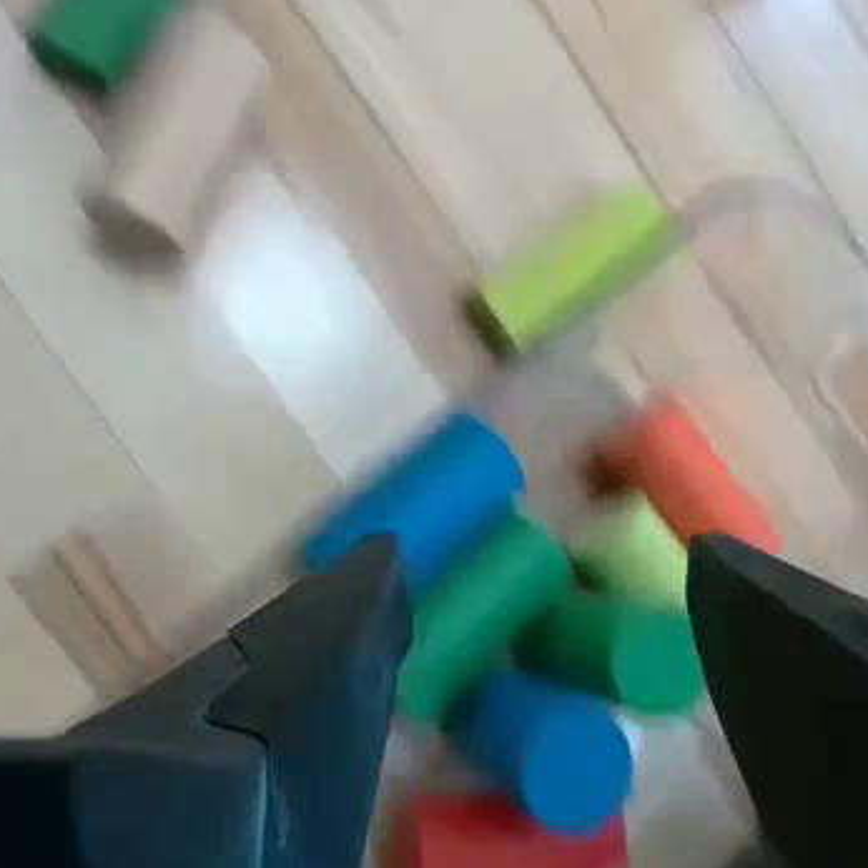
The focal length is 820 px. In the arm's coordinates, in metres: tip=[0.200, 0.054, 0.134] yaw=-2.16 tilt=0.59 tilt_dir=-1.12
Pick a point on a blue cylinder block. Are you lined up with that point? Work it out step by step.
Blue cylinder block: pixel (425, 495)
Spot straight below the gripper: (365, 551)
Error right in the image ≈ 0.010 m
Error up in the image ≈ 0.015 m
Image right, in the arm's axes = (cos(yaw), sin(yaw)) = (cos(-2.16), sin(-2.16)) = (-0.556, -0.831)
Image up, in the arm's axes = (-sin(yaw), cos(yaw)) = (0.831, -0.556)
Move = error right * image right + error up * image up = 0.010 * (-0.556, -0.831) + 0.015 * (0.831, -0.556) = (0.007, -0.017) m
New position = tip + move = (0.200, 0.054) + (0.007, -0.017) = (0.207, 0.037) m
Distance to move = sqrt(0.007^2 + (-0.017)^2) = 0.018 m
Lined up (within 0.02 m)? 0.018 < 0.02, so yes
